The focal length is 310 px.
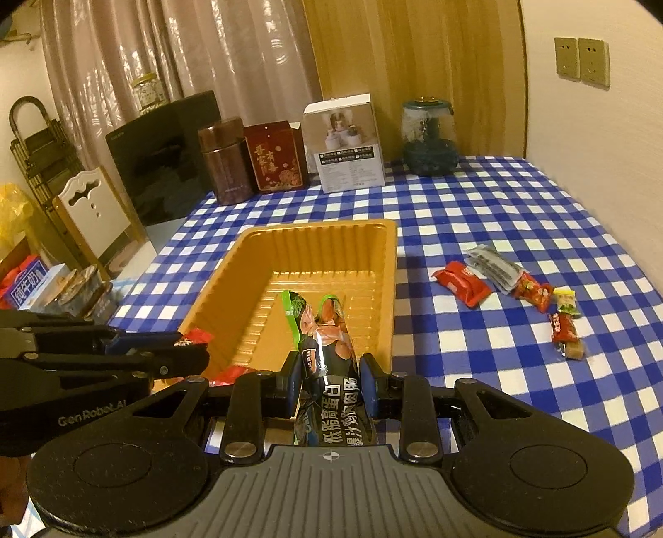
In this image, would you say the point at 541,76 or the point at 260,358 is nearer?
the point at 260,358

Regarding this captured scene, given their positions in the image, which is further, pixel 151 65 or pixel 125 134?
pixel 151 65

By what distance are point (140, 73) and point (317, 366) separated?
5.963 feet

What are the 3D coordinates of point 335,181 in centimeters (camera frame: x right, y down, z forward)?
(2.2, -20.7, 58.9)

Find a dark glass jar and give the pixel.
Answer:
(429, 139)

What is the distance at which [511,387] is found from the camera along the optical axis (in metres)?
0.227

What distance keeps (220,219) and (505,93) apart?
70.5 centimetres

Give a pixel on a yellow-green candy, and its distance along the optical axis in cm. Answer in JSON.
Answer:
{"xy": [566, 302], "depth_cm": 26.5}

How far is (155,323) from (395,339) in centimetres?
32.0

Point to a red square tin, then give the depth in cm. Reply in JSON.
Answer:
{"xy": [274, 155], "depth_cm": 59.7}

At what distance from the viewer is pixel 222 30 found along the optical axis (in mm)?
1049

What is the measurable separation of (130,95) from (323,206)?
1.569 metres

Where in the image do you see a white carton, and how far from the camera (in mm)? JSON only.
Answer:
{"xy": [348, 145], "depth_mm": 536}

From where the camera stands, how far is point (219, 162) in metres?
0.595

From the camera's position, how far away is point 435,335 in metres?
0.292

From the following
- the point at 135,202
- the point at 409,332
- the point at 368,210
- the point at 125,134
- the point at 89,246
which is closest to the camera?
the point at 409,332

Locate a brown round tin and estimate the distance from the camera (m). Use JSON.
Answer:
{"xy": [226, 159], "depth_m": 0.593}

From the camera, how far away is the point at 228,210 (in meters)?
0.637

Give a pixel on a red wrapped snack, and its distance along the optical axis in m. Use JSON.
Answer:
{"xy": [462, 282], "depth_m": 0.315}

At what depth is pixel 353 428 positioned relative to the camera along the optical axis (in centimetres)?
11.5

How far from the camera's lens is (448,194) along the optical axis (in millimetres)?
514

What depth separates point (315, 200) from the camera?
0.584 m

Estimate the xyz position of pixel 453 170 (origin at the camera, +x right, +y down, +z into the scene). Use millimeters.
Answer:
(269, -242, 573)
